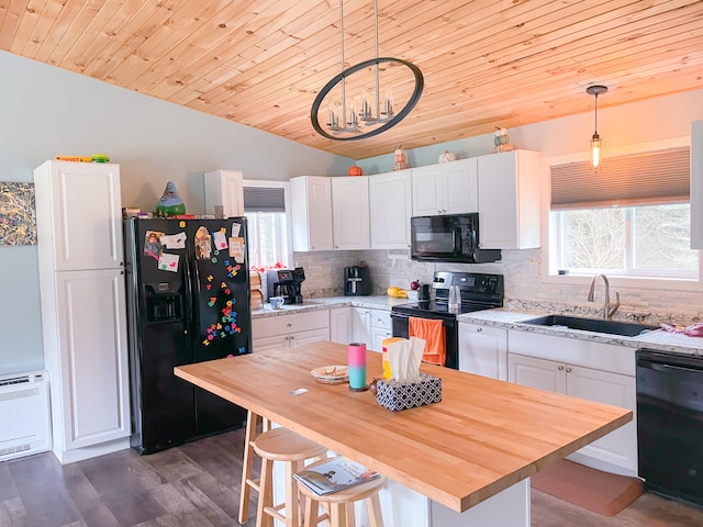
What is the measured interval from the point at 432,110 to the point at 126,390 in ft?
10.2

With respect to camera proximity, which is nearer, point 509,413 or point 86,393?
point 509,413

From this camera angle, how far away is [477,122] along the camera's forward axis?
4.26 metres

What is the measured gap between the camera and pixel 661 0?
8.00 feet

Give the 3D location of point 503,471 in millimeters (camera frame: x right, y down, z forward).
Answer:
(392, 536, 1383)

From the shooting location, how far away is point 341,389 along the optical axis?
2.19 metres

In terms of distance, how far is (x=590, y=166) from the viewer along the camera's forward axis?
3873 millimetres

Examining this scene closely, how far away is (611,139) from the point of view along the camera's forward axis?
3.70 m

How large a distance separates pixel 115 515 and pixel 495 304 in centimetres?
309

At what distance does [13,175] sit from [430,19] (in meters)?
3.12

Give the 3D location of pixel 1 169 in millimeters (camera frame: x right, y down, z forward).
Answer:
(-2512, -674, 3857)

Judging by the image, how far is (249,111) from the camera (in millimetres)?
4621

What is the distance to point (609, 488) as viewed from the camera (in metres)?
3.10

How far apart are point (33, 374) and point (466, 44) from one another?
3714 millimetres

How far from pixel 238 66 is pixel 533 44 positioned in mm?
1919

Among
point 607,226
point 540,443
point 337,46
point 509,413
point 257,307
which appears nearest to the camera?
point 540,443

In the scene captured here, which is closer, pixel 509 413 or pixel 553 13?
pixel 509 413

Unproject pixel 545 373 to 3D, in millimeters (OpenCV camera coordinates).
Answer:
(1263, 719, 3500)

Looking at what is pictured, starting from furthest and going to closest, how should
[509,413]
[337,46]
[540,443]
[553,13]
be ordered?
1. [337,46]
2. [553,13]
3. [509,413]
4. [540,443]

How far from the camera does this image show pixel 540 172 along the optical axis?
4.11 metres

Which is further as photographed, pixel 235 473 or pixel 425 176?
pixel 425 176

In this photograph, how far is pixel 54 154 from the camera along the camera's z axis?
406 centimetres

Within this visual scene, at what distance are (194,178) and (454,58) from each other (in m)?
2.52
